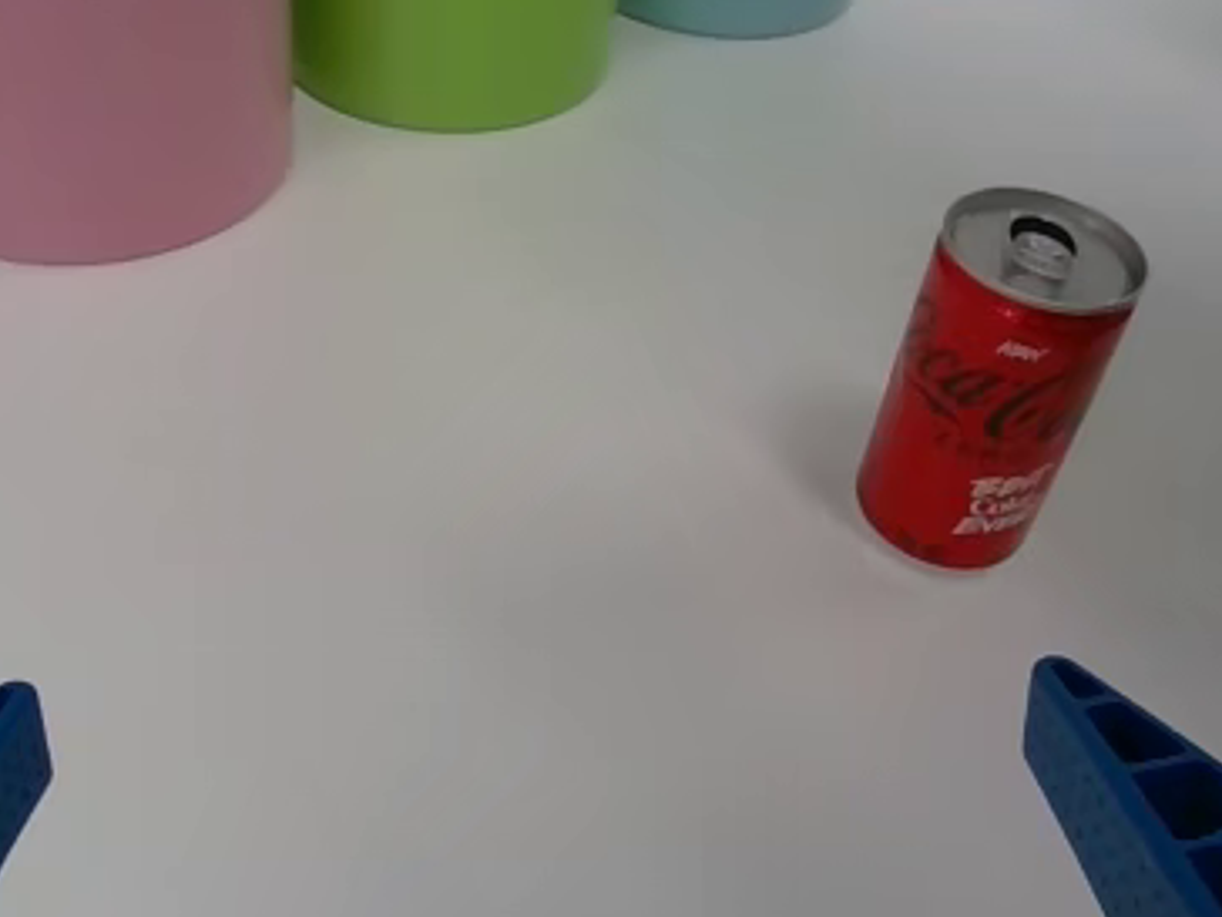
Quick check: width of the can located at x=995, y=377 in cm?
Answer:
5.1 centimeters.
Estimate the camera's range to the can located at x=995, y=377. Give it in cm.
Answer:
33.6 centimeters.
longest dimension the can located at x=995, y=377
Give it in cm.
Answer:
11.0 centimeters.
